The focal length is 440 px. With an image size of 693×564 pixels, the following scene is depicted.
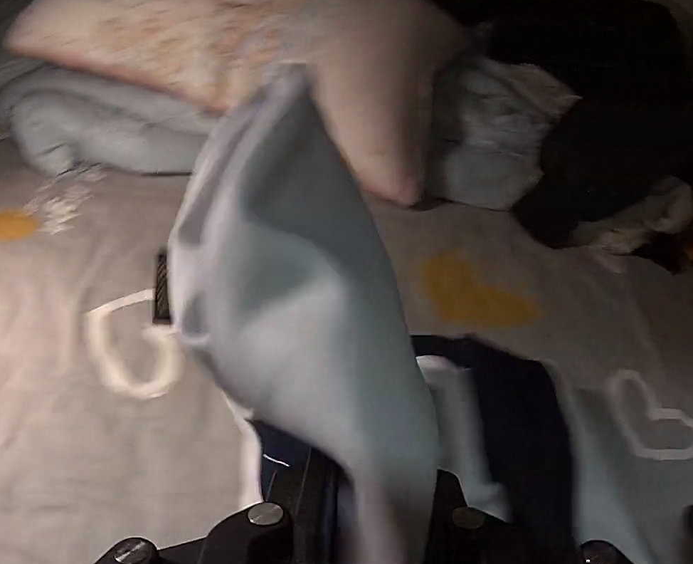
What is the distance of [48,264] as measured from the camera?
0.382 metres

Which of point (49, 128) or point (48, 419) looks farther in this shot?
point (49, 128)

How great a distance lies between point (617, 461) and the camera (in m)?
0.298

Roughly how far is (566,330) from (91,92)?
2.285 ft

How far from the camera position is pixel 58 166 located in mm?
507

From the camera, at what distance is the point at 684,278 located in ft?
2.052

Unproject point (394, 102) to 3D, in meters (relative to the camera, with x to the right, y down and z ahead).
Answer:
(0.060, -0.234, 0.531)

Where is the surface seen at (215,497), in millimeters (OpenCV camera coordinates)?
(-81, 128, 233)

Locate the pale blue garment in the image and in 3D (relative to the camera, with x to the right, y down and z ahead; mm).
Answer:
[292, 300], at (-11, 4, 93)

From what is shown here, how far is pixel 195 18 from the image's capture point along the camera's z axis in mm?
467

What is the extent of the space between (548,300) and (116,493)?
18.69 inches

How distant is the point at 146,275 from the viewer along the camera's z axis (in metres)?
0.404

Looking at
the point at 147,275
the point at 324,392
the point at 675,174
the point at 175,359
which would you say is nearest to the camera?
the point at 324,392

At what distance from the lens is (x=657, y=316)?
500 mm

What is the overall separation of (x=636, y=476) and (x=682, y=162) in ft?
2.132

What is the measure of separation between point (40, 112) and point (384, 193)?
20.18 inches

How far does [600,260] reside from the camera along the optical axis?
0.584m

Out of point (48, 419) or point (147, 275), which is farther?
point (147, 275)
